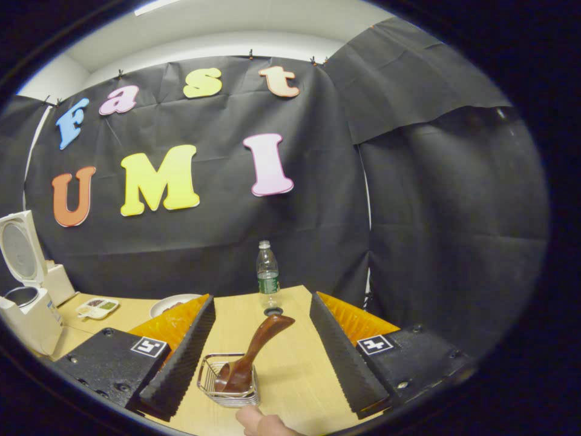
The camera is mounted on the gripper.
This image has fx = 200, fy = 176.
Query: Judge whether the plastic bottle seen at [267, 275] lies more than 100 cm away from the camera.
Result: nope
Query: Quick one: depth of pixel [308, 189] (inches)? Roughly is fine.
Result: 33 in
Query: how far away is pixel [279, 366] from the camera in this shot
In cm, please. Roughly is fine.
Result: 26 cm
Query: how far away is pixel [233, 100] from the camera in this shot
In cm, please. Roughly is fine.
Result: 75 cm
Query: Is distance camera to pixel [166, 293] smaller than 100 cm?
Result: yep
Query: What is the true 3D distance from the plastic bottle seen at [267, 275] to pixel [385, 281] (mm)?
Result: 612 mm
